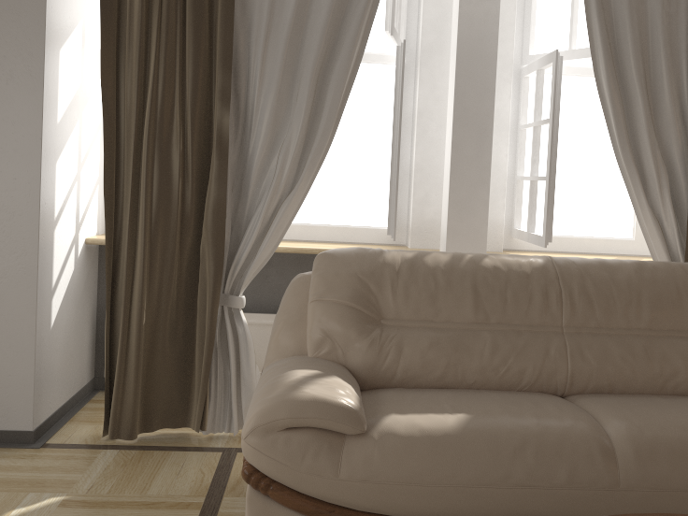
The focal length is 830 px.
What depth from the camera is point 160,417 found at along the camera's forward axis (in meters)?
3.70

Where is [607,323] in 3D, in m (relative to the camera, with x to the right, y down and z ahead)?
(0.93, 0.23, 2.91)

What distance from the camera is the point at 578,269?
9.88 ft

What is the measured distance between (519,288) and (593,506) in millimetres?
850

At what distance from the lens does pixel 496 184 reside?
4.35 meters

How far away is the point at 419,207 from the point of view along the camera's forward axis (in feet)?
14.3

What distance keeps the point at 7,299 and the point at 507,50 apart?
268 cm

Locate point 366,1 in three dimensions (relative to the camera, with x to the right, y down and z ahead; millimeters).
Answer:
(98, -1102, 3514)

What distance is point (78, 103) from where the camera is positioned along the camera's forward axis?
151 inches

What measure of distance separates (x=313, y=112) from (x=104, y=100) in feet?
2.86

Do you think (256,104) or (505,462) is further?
(256,104)

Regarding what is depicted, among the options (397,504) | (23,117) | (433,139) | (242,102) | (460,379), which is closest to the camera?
(397,504)

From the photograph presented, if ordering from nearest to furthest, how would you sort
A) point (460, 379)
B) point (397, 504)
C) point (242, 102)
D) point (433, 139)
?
point (397, 504) → point (460, 379) → point (242, 102) → point (433, 139)

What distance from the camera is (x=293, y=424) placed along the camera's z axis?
230 centimetres

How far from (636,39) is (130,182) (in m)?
2.27

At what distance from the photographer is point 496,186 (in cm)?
435

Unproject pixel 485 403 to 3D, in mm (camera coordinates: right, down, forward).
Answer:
(440, 450, 2574)

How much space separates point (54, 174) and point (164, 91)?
0.59m

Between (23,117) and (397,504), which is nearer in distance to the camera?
(397,504)

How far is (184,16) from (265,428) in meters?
1.95

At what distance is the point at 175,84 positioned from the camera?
3.50 m

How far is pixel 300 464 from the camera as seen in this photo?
2285 mm

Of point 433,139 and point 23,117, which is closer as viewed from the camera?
point 23,117
